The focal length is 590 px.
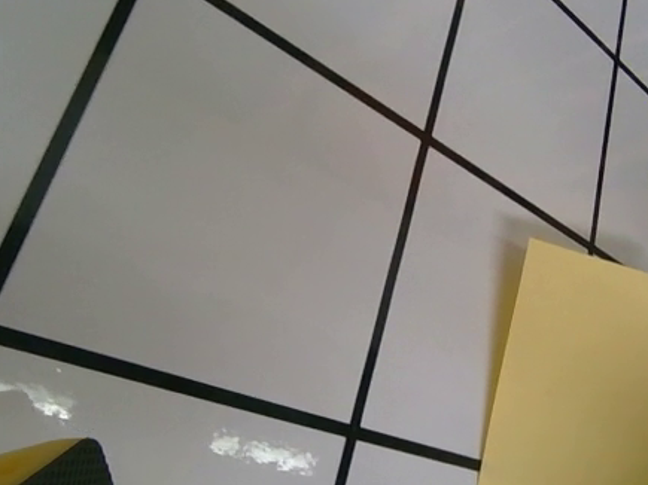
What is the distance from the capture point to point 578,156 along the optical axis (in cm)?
24.9

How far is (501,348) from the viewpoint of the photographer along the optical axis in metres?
0.209

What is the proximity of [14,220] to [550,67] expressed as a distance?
211 mm

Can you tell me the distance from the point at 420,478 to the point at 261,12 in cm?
15.0

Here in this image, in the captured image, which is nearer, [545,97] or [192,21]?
[192,21]

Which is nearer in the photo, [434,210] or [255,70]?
[255,70]

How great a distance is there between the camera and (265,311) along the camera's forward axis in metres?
0.162

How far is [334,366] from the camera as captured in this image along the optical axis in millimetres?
171

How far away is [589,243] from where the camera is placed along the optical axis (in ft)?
0.805

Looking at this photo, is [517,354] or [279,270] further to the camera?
[517,354]

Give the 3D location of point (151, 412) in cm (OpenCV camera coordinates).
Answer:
(-4.1, 4.1, 14.4)

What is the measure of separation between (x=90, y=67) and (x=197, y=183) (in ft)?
0.120

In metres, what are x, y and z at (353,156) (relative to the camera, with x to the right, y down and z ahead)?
(0.010, -0.027, 0.184)

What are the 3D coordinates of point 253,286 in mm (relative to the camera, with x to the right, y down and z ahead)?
(-19, 12, 162)

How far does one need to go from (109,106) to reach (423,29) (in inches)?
4.49

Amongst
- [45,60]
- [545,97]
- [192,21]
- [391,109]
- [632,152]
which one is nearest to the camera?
[45,60]

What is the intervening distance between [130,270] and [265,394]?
0.048m

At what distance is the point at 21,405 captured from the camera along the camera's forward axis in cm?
13.0

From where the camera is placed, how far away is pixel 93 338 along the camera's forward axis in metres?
0.139

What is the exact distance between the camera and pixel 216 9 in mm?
166

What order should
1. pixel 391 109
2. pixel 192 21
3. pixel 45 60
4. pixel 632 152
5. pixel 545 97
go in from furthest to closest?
pixel 632 152
pixel 545 97
pixel 391 109
pixel 192 21
pixel 45 60

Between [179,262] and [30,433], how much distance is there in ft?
0.162

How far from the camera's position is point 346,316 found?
176 mm
